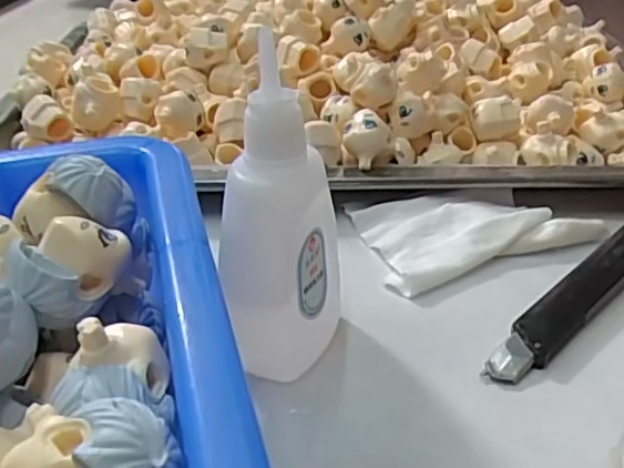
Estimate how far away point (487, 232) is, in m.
0.26
